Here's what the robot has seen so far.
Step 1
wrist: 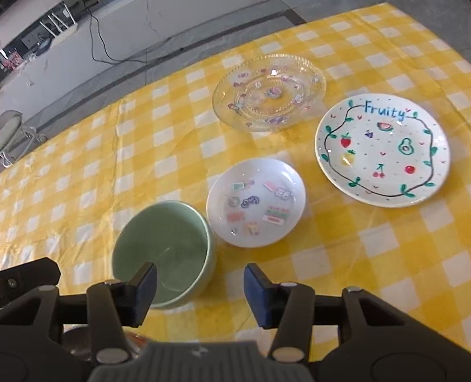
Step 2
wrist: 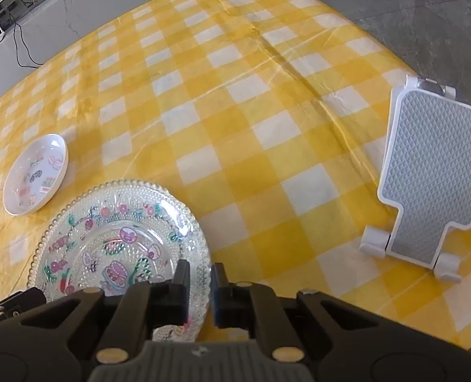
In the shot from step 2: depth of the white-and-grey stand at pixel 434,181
I'd say 13.7 cm.

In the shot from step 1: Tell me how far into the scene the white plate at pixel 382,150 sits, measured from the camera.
It's about 27.6 cm away.

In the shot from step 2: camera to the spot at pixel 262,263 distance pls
Approximately 17.6 cm.

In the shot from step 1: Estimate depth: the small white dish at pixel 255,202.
It's 29.3 cm away.

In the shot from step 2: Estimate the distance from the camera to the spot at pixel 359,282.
The spot at pixel 359,282 sits about 15.5 cm away.

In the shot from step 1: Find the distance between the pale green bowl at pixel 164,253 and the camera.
27.7 cm from the camera.

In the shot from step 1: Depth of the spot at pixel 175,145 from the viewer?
The depth is 37.5 cm.

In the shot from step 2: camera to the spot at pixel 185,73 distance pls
28.1 cm, roughly.

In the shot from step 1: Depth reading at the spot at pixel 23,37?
135.1 cm, roughly.

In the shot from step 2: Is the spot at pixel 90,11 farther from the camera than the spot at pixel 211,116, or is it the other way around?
The more distant is the spot at pixel 90,11.

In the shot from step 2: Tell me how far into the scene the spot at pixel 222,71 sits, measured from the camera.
26.9 cm or so.

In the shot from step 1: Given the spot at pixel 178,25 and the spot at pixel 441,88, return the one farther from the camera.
The spot at pixel 178,25 sits farther back.

